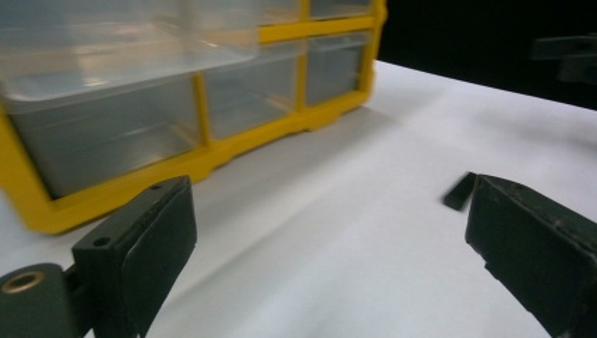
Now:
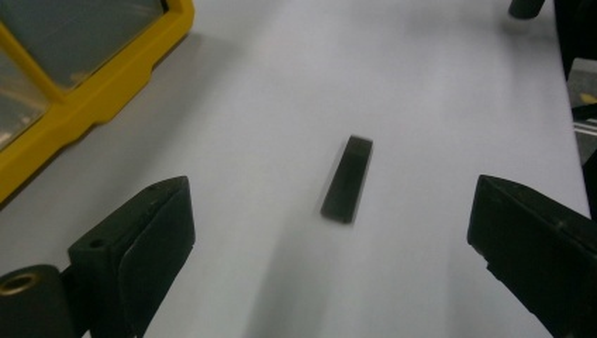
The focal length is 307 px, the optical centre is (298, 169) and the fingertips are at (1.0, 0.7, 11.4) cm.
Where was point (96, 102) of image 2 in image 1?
[313, 118]
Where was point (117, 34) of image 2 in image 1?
[331, 92]
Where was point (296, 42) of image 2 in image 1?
[434, 125]
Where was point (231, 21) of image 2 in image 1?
[390, 106]
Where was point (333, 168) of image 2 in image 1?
[454, 185]
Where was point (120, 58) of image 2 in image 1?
[329, 103]
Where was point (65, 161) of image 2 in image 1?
[285, 142]
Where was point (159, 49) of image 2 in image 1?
[347, 106]
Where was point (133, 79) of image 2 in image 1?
[330, 115]
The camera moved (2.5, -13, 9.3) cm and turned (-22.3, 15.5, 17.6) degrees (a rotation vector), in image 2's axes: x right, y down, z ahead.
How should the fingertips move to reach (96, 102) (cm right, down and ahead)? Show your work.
Match in image 1: (313, 118)
Lens distortion: small
Corrected for the turn = (313, 118) rotated by (22.3, -15.5, -17.6) degrees = (184, -12)
Shift in y = -12 - 102 = -114 px
Pixels from centre = -12 - 169 = -181 px
Depth = (focal length * move down - pixels from centre * move ahead) / shift = (307 * (-13) - (-181) * 9.3) / (-114) = (-3991 - (-1683.3)) / (-114) = -2307.7 / (-114) = 20.2 cm
Right of the camera ~ -13.5 cm
Down from the camera ~ -4.5 cm
From the fingertips = (right, down, depth) - fingertips = (-13.5, -4.5, 20.2) - (1.0, 0.7, 11.4) = (-14.5, -5.2, 8.8) cm
Between the fingers? no
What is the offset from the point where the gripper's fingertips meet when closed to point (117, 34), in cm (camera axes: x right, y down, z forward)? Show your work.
Match in image 1: (331, 92)
Lens distortion: small
Corrected for the turn = (331, 92) rotated by (22.3, -15.5, -17.6) degrees = (193, -53)
Shift in y = -53 - 34 = -87 px
Pixels from centre = -53 - 169 = -222 px
Depth = (focal length * move down - pixels from centre * move ahead) / shift = (307 * (-13) - (-222) * 9.3) / (-87) = (-3991 - (-2064.6)) / (-87) = -1926.4 / (-87) = 22.1 cm
Right of the camera ~ -13.2 cm
Down from the camera ~ -9.9 cm
From the fingertips = (right, down, depth) - fingertips = (-13.2, -9.9, 22.1) - (1.0, 0.7, 11.4) = (-14.2, -10.6, 10.7) cm
Between the fingers? no
